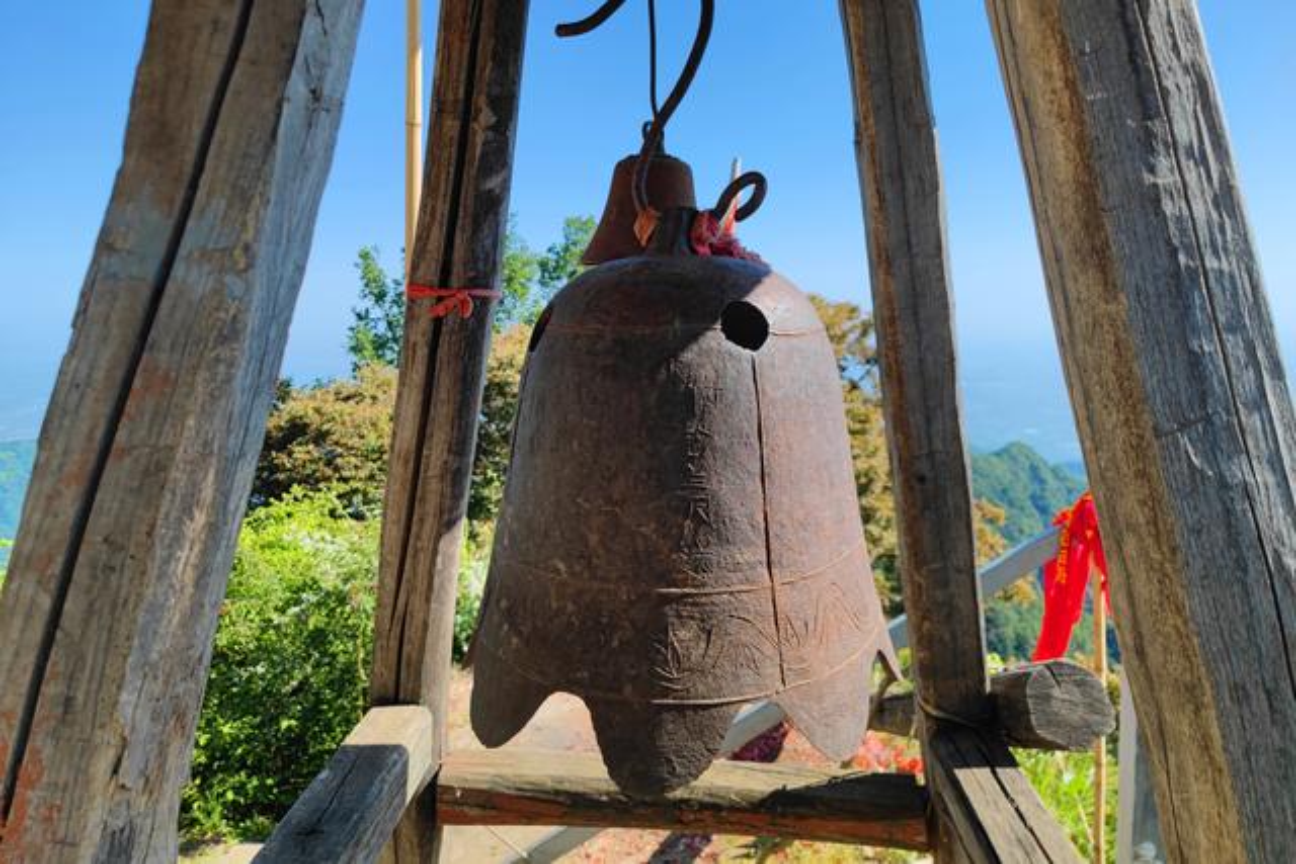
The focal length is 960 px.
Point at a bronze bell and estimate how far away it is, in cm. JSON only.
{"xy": [679, 521], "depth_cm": 116.6}
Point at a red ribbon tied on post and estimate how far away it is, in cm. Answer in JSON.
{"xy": [1070, 577], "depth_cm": 194.5}
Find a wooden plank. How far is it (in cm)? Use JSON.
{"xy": [689, 806], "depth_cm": 165.9}
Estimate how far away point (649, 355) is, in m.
1.185
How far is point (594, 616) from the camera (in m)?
1.185
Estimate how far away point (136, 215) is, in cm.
80.6
